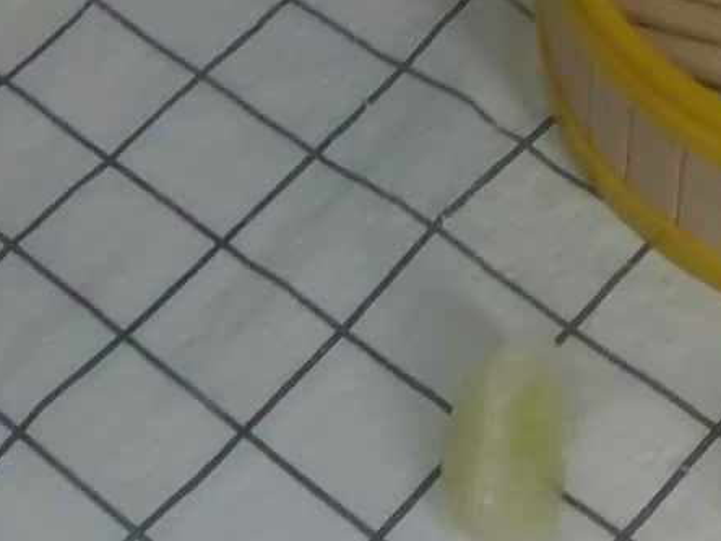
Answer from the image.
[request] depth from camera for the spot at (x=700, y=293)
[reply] 40.2 centimeters.
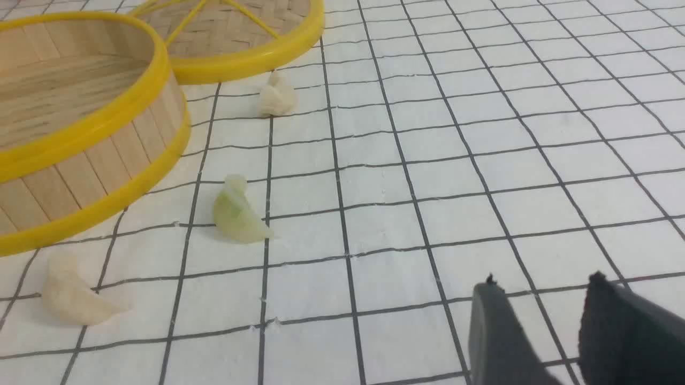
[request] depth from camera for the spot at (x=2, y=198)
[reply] 28.2 centimeters.
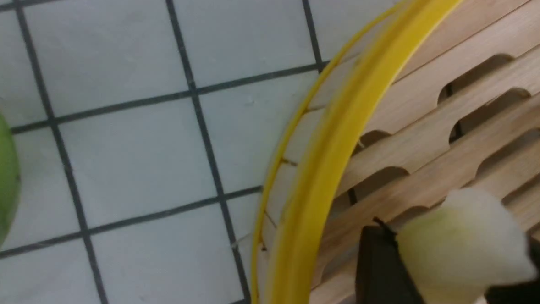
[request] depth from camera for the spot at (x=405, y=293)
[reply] 8.6 centimeters.
